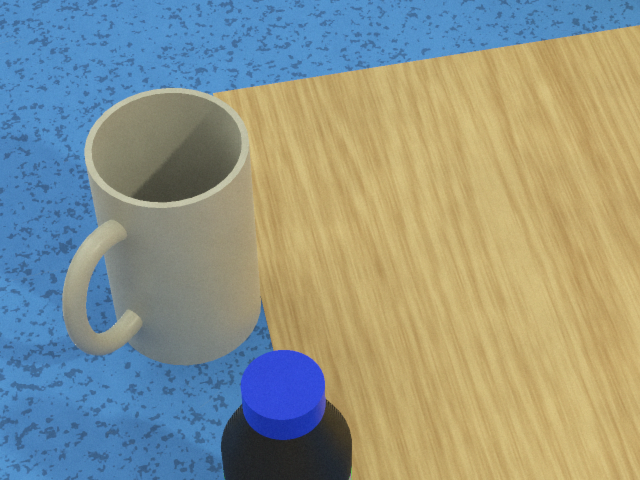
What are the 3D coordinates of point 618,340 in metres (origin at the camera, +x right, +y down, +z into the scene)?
(0.139, 0.047, 0.705)

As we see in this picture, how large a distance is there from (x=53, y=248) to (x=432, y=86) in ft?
0.73

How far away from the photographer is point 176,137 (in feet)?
2.23

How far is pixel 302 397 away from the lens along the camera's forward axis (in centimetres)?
53.2

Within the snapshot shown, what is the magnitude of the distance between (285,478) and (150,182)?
199mm

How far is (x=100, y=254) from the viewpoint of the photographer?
624 millimetres

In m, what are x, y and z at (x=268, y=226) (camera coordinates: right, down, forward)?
(-0.026, -0.007, 0.753)

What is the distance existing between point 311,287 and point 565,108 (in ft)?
0.59

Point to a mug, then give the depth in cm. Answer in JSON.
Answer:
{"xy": [169, 247], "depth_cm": 63.4}

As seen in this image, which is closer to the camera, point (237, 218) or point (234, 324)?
point (237, 218)

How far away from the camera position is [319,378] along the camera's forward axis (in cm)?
53.7

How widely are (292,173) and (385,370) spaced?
13.1cm

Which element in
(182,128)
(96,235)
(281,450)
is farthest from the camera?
(182,128)

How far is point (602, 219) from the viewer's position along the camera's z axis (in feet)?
2.47

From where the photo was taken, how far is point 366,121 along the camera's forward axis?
2.619ft

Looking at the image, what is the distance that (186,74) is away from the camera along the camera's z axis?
824mm

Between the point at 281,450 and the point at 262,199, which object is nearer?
the point at 281,450

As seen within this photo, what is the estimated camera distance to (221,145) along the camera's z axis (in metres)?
0.67
